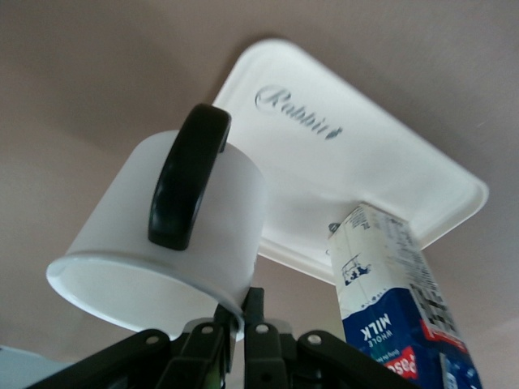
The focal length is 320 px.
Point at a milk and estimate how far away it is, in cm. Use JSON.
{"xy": [397, 301], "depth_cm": 25.9}
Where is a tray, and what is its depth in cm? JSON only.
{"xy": [357, 162], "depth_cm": 32.0}
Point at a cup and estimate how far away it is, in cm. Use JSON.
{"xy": [203, 244], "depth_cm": 12.8}
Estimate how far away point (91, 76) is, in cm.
26.6
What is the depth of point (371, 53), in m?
0.255
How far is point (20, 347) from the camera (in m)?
0.574
